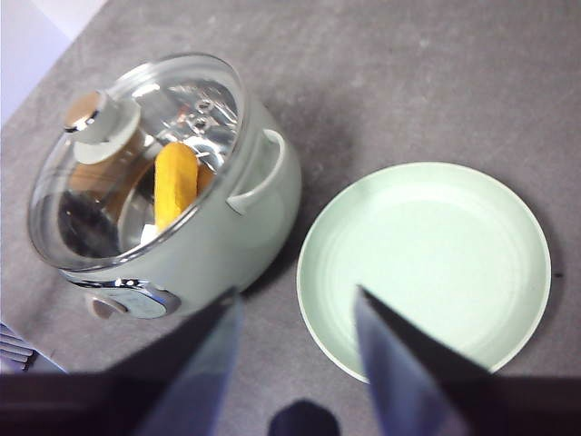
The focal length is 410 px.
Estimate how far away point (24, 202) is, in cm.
68.7
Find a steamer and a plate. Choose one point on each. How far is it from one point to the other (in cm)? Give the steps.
Steamer: at (244, 227), depth: about 34.8 cm
Plate: at (427, 264), depth: about 35.2 cm
Difference across the image: about 15.9 cm
Depth difference = 35.2 - 34.8 = 0.4 cm
Total distance = sqrt(difference across the image^2 + depth difference^2) = sqrt(15.9^2 + 0.4^2) = 15.9 cm
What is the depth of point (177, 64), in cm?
42.4
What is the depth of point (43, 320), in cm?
52.3
